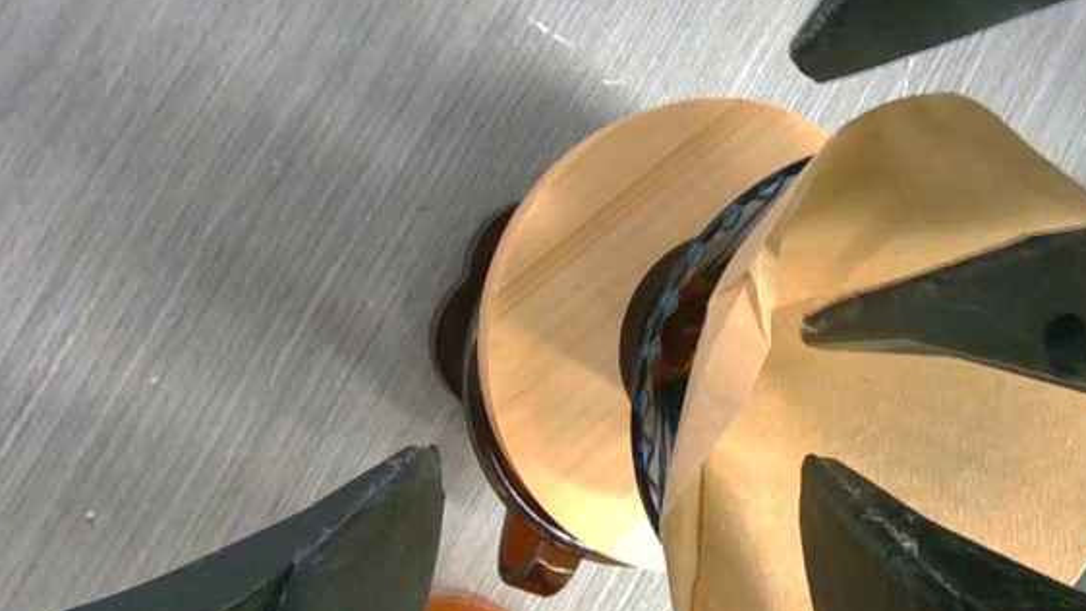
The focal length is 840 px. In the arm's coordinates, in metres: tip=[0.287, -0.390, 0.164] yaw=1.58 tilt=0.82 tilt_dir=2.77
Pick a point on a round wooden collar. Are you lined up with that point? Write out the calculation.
Round wooden collar: pixel (646, 180)
Where the gripper would land, going straight down: (617, 464)
Offset right in the image ≈ 0.026 m
Offset up in the image ≈ 0.055 m
Image right, in the arm's axes = (cos(yaw), sin(yaw)) = (cos(1.58), sin(1.58)) = (-0.009, 1.000)
Image up, in the arm's axes = (-sin(yaw), cos(yaw)) = (-1.000, -0.009)
Move = offset right × image right + offset up × image up = 0.026 × (-0.009, 1.000) + 0.055 × (-1.000, -0.009) = (-0.055, 0.026) m
New position = tip + move = (0.287, -0.390) + (-0.055, 0.026) = (0.232, -0.364) m
Length of the move = √((-0.055)² + 0.026²) = 0.061 m
Lined up (within 0.02 m)? 0.061 ≥ 0.02, so no
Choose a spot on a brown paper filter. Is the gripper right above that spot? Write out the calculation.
Brown paper filter: pixel (1003, 455)
Where the gripper would land, going straight down: (617, 464)
Offset right in the image ≈ 0.083 m
Offset up in the image ≈ -0.004 m
Image right, in the arm's axes = (cos(yaw), sin(yaw)) = (cos(1.58), sin(1.58)) = (-0.009, 1.000)
Image up, in the arm's axes = (-sin(yaw), cos(yaw)) = (-1.000, -0.009)
Move = offset right × image right + offset up × image up = 0.083 × (-0.009, 1.000) + (-0.004) × (-1.000, -0.009) = (0.003, 0.083) m
New position = tip + move = (0.287, -0.390) + (0.003, 0.083) = (0.290, -0.307) m
Length of the move = √(0.003² + 0.083²) = 0.083 m
Lined up (within 0.02 m)? 0.083 ≥ 0.02, so no
